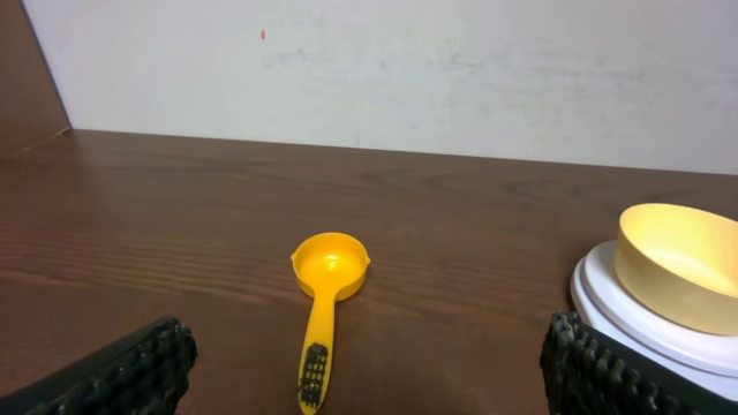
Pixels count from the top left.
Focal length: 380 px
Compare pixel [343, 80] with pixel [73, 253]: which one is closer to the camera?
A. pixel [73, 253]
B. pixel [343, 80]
A.
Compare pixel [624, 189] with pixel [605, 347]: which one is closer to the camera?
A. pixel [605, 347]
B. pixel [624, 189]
A.
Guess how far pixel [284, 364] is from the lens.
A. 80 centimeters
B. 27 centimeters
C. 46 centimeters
B.
